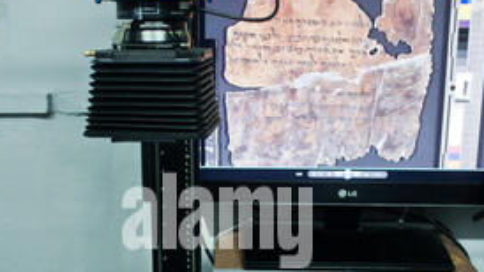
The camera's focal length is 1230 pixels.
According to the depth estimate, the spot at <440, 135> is 7 ft from the camera.
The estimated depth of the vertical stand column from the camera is 6 ft.
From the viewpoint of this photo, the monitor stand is 7 ft away.
